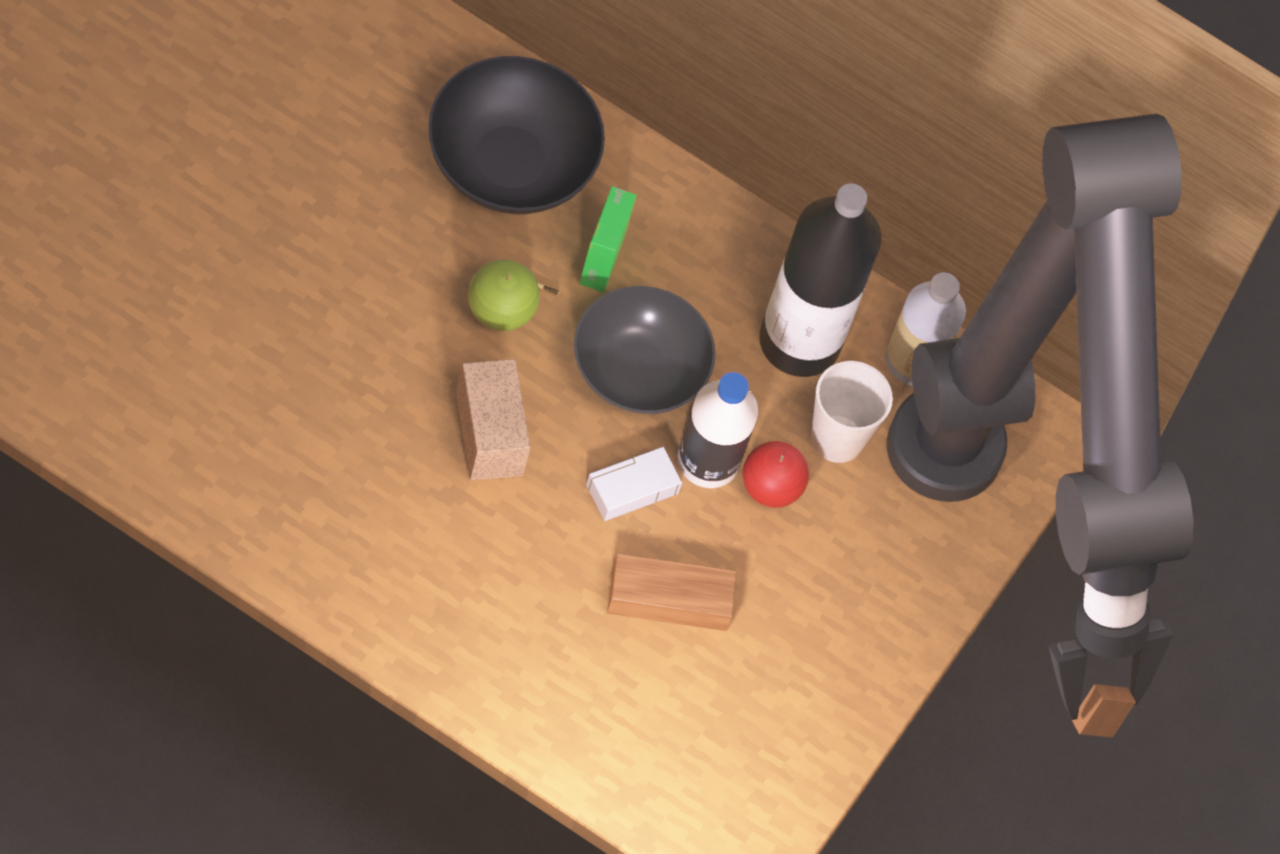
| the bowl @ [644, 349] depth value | 5.24 meters |
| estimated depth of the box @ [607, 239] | 5.19 meters |
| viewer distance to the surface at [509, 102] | 5.34 meters |
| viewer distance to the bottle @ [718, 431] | 5.08 meters |
